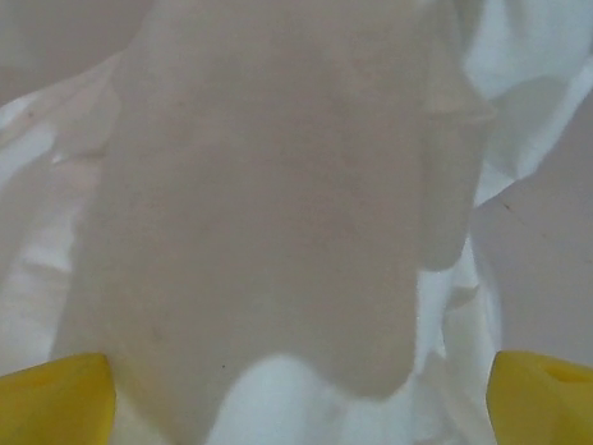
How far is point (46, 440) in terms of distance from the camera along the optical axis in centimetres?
7.4

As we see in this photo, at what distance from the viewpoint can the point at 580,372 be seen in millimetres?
82

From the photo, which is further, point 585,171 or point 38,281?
point 585,171

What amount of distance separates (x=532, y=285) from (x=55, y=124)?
11.23 inches

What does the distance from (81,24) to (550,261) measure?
32.6cm

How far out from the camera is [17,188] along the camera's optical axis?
0.29 m

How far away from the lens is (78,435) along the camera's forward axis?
0.08 metres

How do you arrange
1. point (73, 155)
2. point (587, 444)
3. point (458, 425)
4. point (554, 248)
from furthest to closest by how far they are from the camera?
point (73, 155)
point (554, 248)
point (458, 425)
point (587, 444)

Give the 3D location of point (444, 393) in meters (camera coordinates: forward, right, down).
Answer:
(0.236, 0.068, 0.078)

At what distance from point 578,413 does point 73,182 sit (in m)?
0.28

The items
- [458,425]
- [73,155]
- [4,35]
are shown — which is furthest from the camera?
[4,35]

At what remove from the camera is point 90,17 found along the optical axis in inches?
13.20

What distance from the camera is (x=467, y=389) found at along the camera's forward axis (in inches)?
9.27

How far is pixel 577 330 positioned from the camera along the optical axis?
9.59 inches

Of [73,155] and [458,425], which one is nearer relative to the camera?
[458,425]

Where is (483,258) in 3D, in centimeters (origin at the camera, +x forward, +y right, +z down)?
(25.9, 9.6, 1.8)

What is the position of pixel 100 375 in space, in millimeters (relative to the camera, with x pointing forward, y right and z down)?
(91, -35, 27)

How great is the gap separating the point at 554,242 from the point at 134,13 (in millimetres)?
297

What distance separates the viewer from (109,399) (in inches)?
3.77

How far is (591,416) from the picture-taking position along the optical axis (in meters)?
0.07

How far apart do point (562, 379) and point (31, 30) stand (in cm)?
37.2

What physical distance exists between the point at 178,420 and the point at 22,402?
36mm
